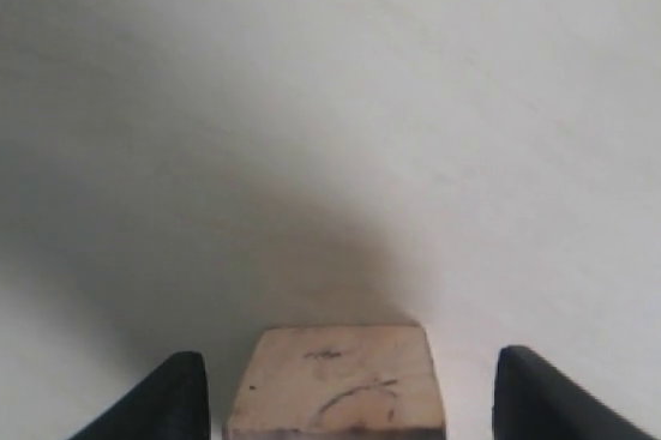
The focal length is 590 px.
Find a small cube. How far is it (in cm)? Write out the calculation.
Pixel: (336, 414)
Edges: (224, 432), (444, 432)
Size in the image = 444 - 224 = 220 px
Physical size ≈ 3.8 cm
Distance = focal length · physical size / size in the image = 590 · 3.8 / 220 = 10.2 cm
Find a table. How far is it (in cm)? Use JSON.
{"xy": [502, 144], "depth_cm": 12.8}
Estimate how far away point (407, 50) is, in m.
0.124
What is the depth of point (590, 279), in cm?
13.6
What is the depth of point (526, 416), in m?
0.101
